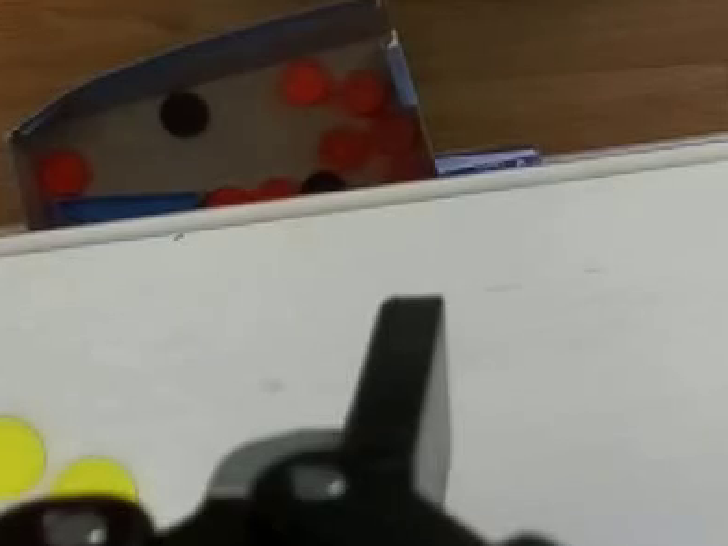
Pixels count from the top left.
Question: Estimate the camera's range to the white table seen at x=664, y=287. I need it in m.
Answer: Approx. 0.535m.

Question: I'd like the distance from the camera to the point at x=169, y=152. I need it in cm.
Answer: Approx. 96.3cm.

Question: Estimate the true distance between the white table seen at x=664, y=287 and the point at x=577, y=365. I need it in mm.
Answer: Approx. 47mm.

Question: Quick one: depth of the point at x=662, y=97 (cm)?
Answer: Approx. 113.5cm.

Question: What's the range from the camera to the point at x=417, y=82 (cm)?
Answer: Approx. 115.6cm.

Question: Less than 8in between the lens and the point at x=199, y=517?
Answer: Yes.

